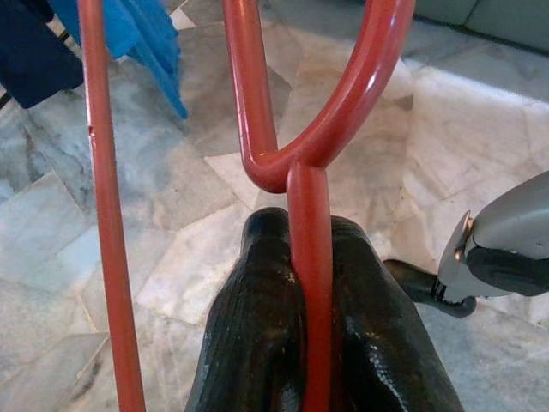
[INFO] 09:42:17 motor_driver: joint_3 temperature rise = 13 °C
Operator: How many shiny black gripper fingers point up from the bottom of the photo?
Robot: Two
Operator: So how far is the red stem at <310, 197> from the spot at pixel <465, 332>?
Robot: 765 mm
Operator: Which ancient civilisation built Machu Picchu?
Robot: The Inca
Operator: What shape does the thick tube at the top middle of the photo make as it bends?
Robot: A rounded U or loop
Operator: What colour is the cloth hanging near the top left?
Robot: The cloth is blue.
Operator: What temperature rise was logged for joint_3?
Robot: The logged temperature rise for joint_3 was 13 °C.
